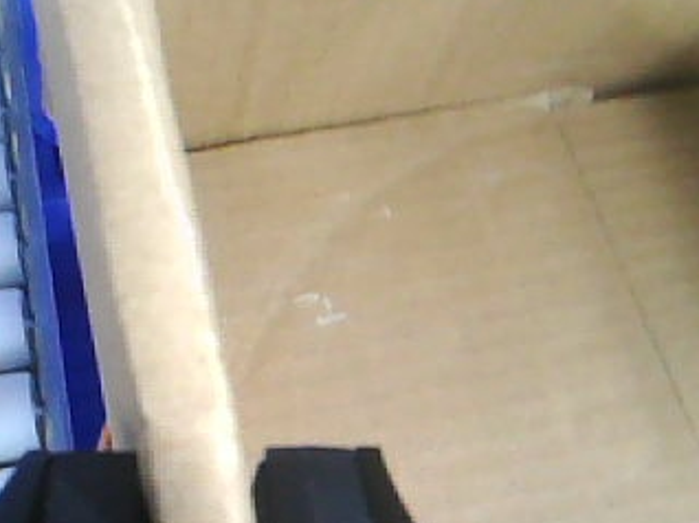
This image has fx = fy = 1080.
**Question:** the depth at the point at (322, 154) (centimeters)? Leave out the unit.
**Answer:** 33.7

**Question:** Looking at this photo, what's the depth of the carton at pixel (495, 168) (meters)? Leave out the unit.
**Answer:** 0.346

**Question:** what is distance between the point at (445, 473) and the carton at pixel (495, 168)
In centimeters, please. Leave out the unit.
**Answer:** 9.7

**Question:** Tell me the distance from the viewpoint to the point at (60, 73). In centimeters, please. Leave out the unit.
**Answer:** 10.5

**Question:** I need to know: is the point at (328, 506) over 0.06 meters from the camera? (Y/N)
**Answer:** Y

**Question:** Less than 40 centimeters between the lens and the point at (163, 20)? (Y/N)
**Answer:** Y

